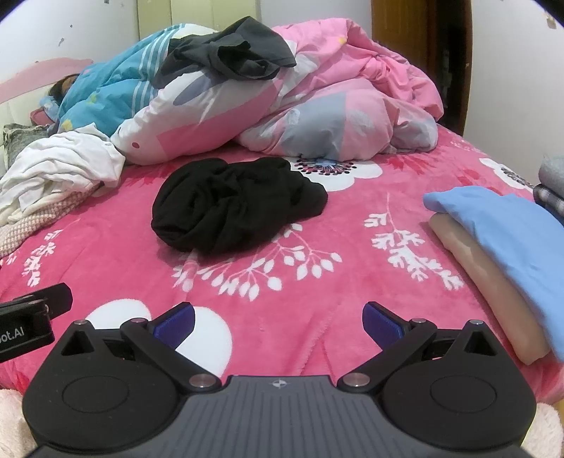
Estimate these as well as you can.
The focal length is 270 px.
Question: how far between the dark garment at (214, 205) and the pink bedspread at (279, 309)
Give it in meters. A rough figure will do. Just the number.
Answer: 0.15

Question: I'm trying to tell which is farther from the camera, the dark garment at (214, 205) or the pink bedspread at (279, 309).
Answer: dark garment

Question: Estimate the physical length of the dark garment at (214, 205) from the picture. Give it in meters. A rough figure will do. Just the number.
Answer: 0.25

